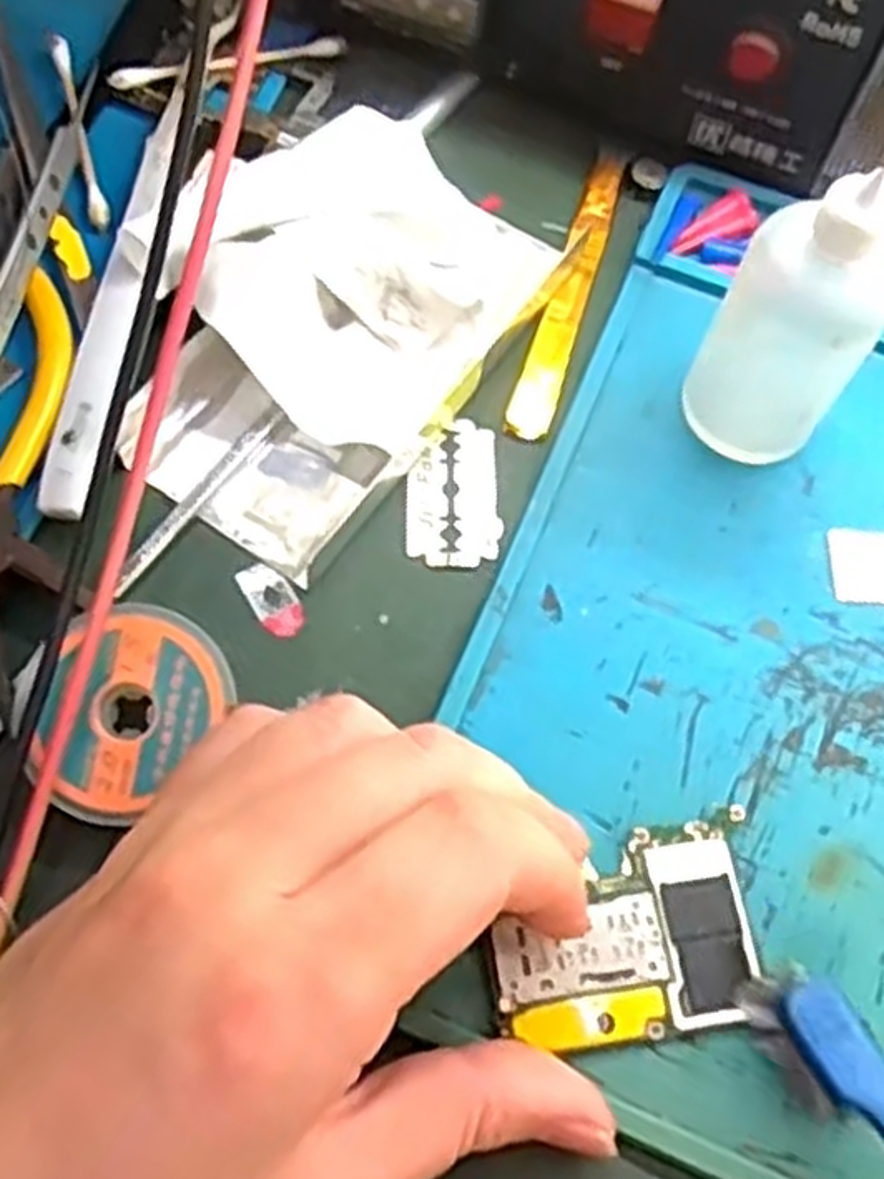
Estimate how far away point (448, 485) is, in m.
0.287
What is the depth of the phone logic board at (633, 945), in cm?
23.7
